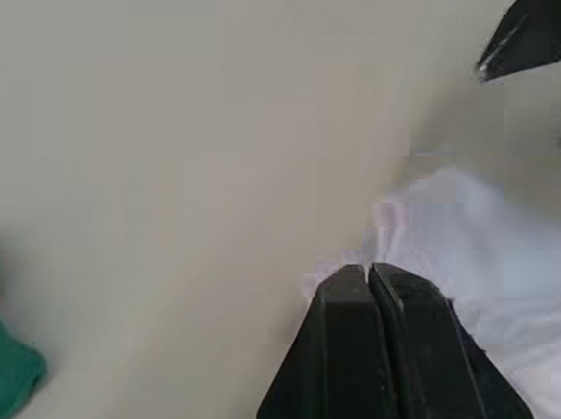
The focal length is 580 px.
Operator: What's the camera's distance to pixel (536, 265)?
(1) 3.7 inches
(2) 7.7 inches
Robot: 2
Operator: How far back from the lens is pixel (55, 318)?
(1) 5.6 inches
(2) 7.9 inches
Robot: 2
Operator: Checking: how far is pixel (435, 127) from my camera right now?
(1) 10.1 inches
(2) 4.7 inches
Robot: 1
